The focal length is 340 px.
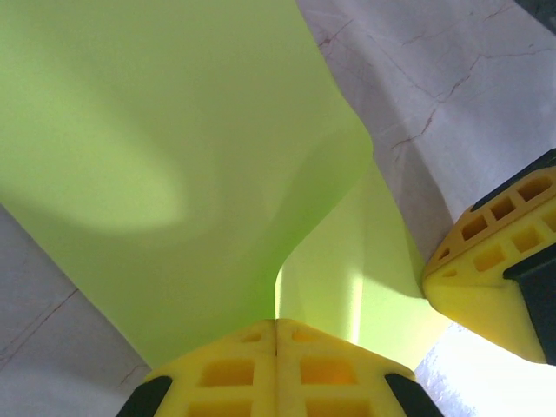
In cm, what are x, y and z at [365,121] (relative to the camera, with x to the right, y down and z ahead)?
(3.2, -3.1, 11.9)

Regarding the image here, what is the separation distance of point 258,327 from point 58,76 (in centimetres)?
7.5

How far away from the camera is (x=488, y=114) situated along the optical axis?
0.153m

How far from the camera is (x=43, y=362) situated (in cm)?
7.8

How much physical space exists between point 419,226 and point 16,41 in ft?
0.445

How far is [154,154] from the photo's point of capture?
88mm

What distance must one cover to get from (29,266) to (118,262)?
0.018 metres

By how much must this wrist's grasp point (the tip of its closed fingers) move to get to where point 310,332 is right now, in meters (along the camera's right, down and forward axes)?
(0.008, -0.006, -0.011)

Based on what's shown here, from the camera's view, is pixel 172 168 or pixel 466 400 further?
pixel 466 400

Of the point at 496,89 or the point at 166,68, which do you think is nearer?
the point at 166,68

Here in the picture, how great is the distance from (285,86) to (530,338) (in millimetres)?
109

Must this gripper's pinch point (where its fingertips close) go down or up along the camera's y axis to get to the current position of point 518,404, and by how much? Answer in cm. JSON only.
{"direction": "down", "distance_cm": 6.5}

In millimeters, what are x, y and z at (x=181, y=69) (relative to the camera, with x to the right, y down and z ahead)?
(-24, -37, 90)

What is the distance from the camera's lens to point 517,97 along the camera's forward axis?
6.41 inches

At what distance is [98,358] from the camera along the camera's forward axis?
0.273 ft

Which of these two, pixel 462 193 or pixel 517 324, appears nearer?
pixel 517 324

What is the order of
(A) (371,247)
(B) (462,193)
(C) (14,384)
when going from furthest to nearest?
(B) (462,193)
(A) (371,247)
(C) (14,384)

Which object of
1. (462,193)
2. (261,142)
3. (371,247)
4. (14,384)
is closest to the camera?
(14,384)

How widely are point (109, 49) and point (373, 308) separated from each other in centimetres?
11.5

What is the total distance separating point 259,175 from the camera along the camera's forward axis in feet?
0.333

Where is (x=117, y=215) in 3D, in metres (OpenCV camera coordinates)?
(-0.038, 0.001, 0.084)

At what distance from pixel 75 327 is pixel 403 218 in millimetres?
112

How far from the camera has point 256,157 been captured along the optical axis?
101 mm

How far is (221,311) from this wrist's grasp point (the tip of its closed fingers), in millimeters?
17

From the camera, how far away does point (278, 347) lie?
7.4 centimetres

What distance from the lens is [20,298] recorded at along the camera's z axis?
0.076 metres

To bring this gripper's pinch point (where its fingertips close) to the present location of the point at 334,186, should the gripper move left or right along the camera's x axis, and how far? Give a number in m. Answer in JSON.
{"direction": "right", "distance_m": 0.020}
